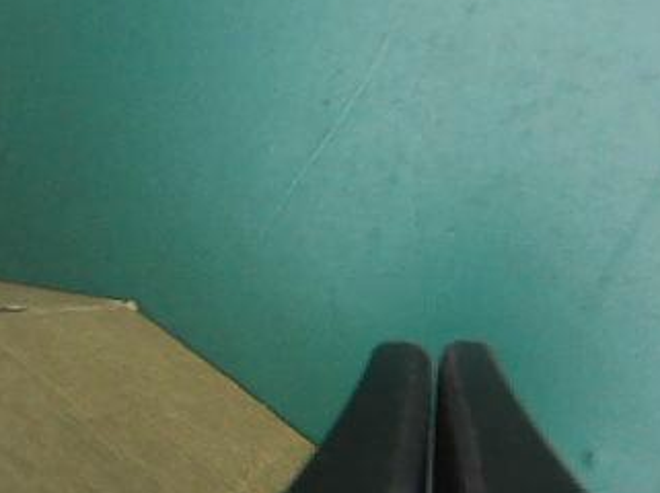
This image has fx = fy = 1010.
Question: I want to know how far the point at x=262, y=40 is from the camera. Report lengths in millimetres. Digits only.
Answer: 279

Question: How far apart are the point at x=369, y=243 and the point at x=642, y=405 in real space, point to point (millimetres)? Digits only.
Answer: 83

Question: Depth estimate for the point at x=369, y=243, please. Report lengths in millimetres. Digits only.
Answer: 273

Question: How far does the point at x=584, y=62 lie from the point of view of this shot (millimetres)? Digits only.
Answer: 266

Question: distance from camera to the point at x=5, y=226 (millimetres)? Digits only.
Answer: 288

Question: Camera-to-point at x=223, y=257 range (millimetres)? Digits only.
Answer: 279

Question: The point at x=642, y=405 is how far from the camera (millimetres)? Digits only.
Answer: 262

